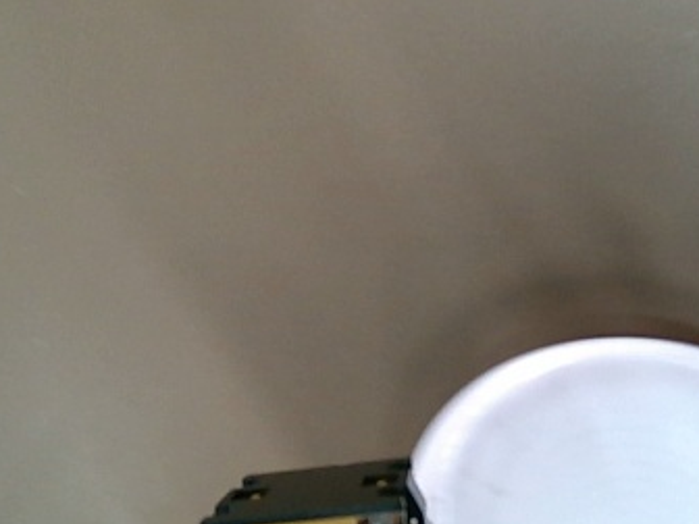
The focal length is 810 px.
Question: How far into the scene is point column 142, row 213, counting from the camera? A rough figure will do. Use a full sentence.
Answer: Measured from the camera, point column 142, row 213 is 15 in away.

Question: Work out whether point column 152, row 404 or point column 596, row 231 is the more distant one. Use a full sentence.
Answer: Checking point column 152, row 404 against point column 596, row 231, the farther from the camera turns out to be point column 152, row 404.

Question: how about point column 107, row 458, is it farther than 20 in from the camera
Answer: No.

Question: i need the depth for point column 531, row 69
A rough figure will do. Tell me briefly.
Answer: Point column 531, row 69 is at a depth of 11 in.

